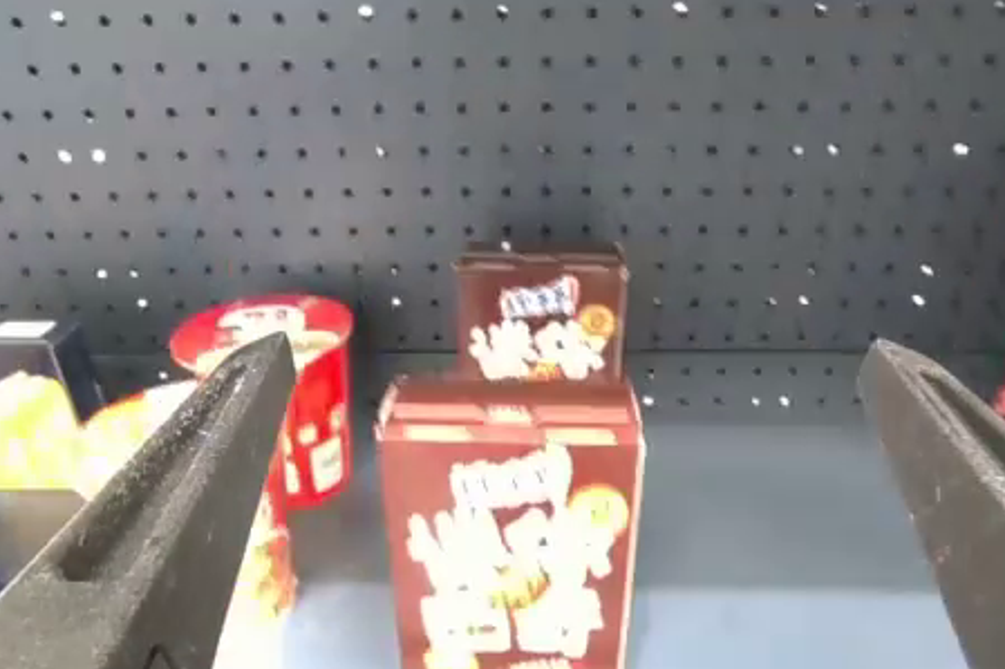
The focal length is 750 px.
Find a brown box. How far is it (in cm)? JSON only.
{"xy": [511, 457], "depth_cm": 24.7}
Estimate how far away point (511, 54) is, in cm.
41.0
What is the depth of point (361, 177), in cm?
44.2
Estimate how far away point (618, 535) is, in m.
0.26
